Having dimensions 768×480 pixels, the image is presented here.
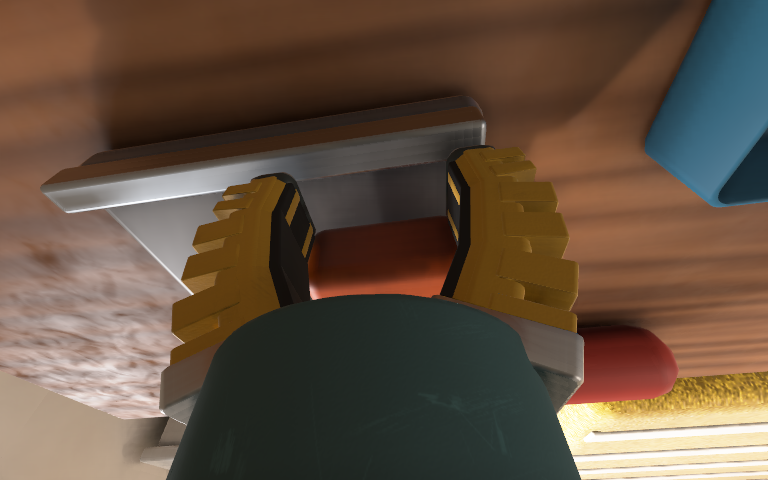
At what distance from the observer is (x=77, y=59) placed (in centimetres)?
13.3

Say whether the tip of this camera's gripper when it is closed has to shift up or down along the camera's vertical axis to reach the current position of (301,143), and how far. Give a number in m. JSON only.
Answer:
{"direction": "up", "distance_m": 0.027}

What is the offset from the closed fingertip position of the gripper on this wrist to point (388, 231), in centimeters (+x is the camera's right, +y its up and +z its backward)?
(0.5, -0.8, -1.7)

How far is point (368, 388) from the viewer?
0.122 ft

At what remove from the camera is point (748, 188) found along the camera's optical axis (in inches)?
5.43

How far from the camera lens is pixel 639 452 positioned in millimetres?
1025

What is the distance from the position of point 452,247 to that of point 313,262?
0.058m

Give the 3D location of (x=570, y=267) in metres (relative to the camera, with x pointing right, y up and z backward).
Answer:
(0.040, -0.006, -0.065)

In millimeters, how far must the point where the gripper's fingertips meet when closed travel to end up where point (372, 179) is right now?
37

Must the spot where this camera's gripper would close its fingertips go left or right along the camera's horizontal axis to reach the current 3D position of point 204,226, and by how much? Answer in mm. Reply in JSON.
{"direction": "left", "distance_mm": 52}

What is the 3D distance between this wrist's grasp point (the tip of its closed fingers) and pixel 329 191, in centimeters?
4.6

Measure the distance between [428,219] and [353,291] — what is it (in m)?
0.046

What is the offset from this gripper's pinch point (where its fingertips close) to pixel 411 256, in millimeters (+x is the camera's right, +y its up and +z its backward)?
(14, -19, -5)

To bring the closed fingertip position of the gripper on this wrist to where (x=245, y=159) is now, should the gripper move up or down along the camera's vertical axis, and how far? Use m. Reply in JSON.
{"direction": "up", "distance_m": 0.020}

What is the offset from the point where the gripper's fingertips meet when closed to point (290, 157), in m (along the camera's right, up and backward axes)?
(-0.034, 0.021, -0.005)

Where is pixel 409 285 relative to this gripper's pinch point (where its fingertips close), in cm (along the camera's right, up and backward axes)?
(1.4, -3.1, -0.6)

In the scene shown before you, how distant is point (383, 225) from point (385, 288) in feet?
0.097

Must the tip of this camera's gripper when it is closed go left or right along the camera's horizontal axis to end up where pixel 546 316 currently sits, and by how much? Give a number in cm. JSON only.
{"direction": "right", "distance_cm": 3.4}

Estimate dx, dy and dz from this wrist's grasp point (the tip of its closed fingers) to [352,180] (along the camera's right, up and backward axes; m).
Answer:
(-0.012, 0.017, -0.033)

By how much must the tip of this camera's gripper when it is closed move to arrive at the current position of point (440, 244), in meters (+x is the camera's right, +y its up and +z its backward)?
(0.026, -0.014, -0.007)
